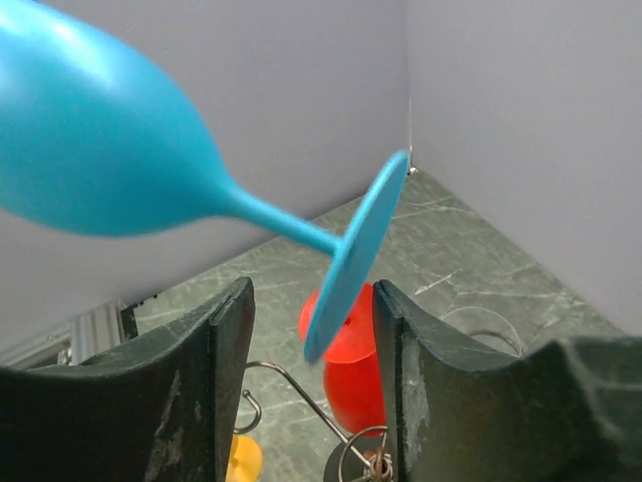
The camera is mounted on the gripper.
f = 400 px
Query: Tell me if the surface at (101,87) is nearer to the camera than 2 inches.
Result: nope
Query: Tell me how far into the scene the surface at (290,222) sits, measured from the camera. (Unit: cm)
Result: 14 centimetres
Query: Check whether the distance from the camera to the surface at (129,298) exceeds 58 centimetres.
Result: yep
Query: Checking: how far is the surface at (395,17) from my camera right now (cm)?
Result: 71 centimetres
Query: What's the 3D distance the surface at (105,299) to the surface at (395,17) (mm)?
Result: 784 millimetres
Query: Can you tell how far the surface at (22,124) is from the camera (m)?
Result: 0.12 metres
